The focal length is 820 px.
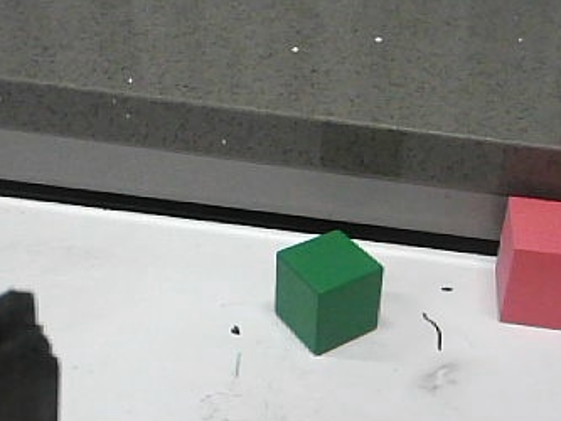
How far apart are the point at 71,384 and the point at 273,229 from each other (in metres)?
0.19

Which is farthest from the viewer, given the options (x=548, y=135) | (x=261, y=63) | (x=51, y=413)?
(x=261, y=63)

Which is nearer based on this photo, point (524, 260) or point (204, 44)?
point (524, 260)

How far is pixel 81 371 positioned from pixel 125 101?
18.9cm

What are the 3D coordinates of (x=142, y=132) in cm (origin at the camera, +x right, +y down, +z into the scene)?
(-9.7, -5.6, 59.6)

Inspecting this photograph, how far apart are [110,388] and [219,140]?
189mm

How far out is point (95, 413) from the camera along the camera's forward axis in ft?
1.54

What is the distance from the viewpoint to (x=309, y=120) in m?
0.56

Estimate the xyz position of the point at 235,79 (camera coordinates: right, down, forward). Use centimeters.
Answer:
(-3.3, -9.5, 60.4)

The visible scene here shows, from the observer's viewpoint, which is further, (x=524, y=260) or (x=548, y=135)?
(x=548, y=135)

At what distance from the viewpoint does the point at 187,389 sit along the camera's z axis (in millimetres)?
483

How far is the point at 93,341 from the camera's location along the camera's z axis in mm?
516

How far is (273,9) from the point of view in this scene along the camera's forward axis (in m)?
0.73

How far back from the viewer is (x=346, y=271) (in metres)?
0.49

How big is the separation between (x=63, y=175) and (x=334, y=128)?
0.21m

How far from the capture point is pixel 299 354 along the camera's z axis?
1.659 ft

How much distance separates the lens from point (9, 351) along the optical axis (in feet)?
0.30

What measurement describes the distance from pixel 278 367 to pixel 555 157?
0.23 m

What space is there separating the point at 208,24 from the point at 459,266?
0.29m

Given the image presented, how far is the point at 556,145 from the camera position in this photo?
538mm

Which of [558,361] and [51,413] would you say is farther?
[558,361]

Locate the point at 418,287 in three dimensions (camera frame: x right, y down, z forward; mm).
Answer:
(94, 53, 561)

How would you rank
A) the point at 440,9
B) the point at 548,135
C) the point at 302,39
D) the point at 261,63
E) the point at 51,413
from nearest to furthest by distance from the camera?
the point at 51,413, the point at 548,135, the point at 261,63, the point at 302,39, the point at 440,9
